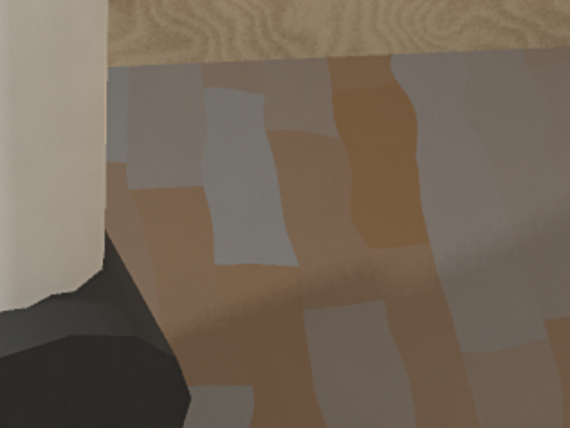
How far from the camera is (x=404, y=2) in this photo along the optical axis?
2.863 feet

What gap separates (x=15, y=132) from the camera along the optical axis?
1.578ft

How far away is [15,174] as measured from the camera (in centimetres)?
49.1

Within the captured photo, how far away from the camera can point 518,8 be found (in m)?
0.88

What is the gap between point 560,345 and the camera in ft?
2.46
